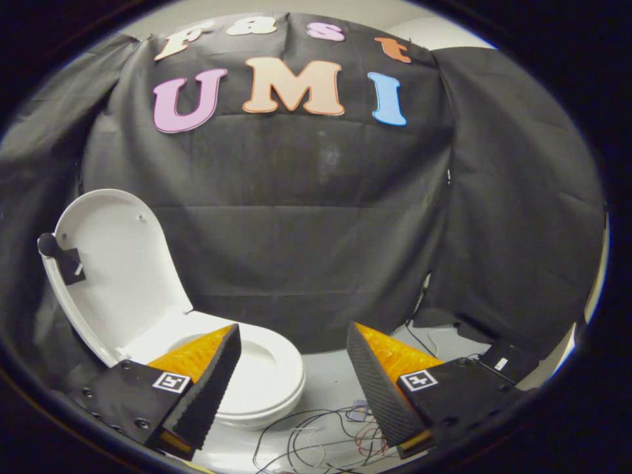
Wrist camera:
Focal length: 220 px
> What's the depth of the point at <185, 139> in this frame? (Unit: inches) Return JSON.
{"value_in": 23}
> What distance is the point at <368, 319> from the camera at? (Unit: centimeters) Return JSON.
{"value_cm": 89}
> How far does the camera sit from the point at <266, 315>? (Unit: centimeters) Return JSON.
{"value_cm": 80}
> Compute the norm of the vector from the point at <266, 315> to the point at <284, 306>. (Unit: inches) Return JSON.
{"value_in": 3}
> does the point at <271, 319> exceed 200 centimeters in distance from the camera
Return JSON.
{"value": false}
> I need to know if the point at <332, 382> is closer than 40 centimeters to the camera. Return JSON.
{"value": false}
